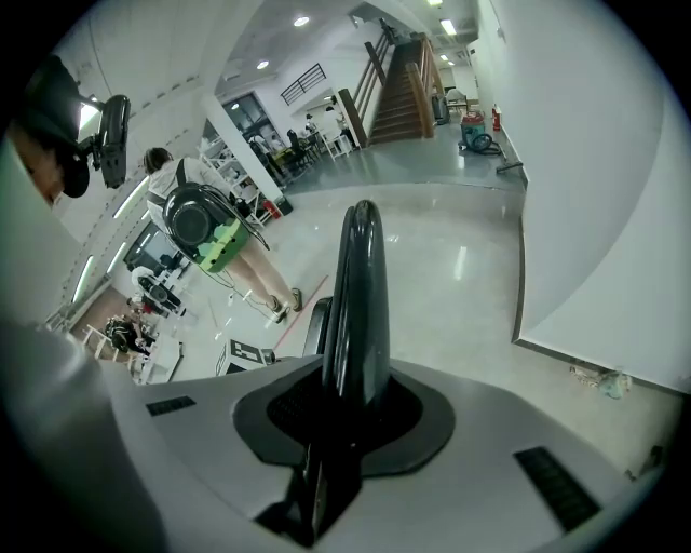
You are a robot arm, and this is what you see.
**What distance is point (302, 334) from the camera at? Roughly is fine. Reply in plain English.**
Seen from the camera, point (302, 334) lies at a depth of 122 centimetres.

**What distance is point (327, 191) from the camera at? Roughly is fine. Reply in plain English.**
Seen from the camera, point (327, 191) lies at a depth of 213 centimetres.

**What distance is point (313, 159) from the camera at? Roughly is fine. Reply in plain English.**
Seen from the camera, point (313, 159) lies at a depth of 423 centimetres.

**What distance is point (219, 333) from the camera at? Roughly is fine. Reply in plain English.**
Seen from the camera, point (219, 333) lies at a depth of 167 centimetres.

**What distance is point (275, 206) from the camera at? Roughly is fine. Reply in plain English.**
Seen from the camera, point (275, 206) lies at a depth of 290 centimetres.

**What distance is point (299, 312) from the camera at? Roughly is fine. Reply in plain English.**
Seen from the camera, point (299, 312) lies at a depth of 136 centimetres.

